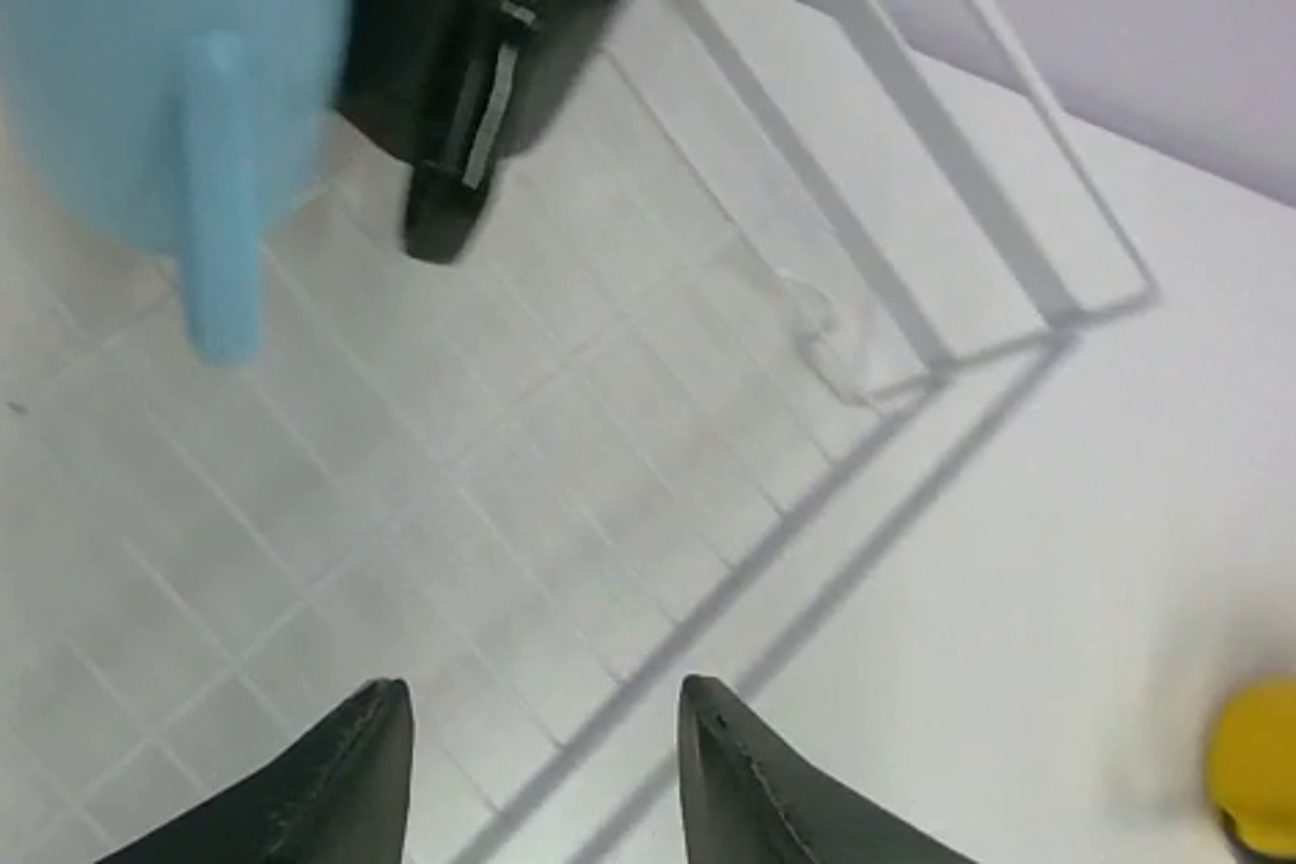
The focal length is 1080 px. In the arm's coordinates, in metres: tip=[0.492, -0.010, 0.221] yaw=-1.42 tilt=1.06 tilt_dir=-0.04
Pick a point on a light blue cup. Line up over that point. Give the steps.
Light blue cup: pixel (169, 42)
Where the gripper would land: (340, 723)
Gap right in the picture ≈ -0.056 m
Gap up in the picture ≈ 0.124 m
Picture right, in the arm's axes = (cos(yaw), sin(yaw)) = (cos(-1.42), sin(-1.42)) = (0.150, -0.989)
Picture up, in the arm's axes = (-sin(yaw), cos(yaw)) = (0.989, 0.150)
Move = gap right * picture right + gap up * picture up = -0.056 * (0.150, -0.989) + 0.124 * (0.989, 0.150) = (0.114, 0.074) m
New position = tip + move = (0.492, -0.010) + (0.114, 0.074) = (0.606, 0.064) m
Length of the move = sqrt(0.114^2 + 0.074^2) = 0.136 m
Lined up already (within 0.02 m)? 0.136 >= 0.02, so no
